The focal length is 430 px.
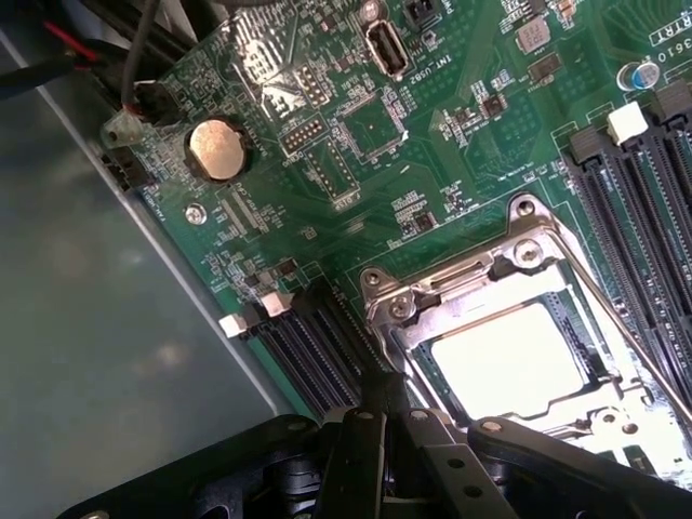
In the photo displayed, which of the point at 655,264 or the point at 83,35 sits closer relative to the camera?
the point at 655,264

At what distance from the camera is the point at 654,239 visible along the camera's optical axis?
125mm

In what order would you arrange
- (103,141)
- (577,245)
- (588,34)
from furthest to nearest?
(103,141) > (577,245) > (588,34)

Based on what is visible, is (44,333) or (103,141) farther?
(103,141)

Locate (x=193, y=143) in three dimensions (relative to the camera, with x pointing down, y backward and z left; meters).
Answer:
(-0.041, -0.142, 0.051)

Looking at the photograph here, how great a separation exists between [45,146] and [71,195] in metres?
0.02

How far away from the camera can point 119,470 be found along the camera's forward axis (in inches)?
4.55

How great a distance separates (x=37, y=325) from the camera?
0.368 feet

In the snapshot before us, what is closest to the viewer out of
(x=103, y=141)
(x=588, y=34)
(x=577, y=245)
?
(x=588, y=34)

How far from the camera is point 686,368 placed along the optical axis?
0.455 feet

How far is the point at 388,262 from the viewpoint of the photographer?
0.491 feet

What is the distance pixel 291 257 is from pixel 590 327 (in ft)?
0.34

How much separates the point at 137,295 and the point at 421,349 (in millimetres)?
101

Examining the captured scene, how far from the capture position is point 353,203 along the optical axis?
14.4cm

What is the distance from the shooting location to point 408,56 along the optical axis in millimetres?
119

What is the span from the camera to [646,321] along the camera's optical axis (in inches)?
5.30

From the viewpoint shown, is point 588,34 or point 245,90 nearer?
point 588,34

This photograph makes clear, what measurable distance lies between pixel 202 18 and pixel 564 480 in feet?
0.56

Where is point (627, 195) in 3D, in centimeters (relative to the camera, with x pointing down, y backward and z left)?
(-2.0, -12.2, -8.1)

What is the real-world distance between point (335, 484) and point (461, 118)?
0.339ft

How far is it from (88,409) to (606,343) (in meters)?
0.16

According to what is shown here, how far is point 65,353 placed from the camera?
0.12 meters

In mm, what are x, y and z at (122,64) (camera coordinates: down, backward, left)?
(-63, -132, 70)
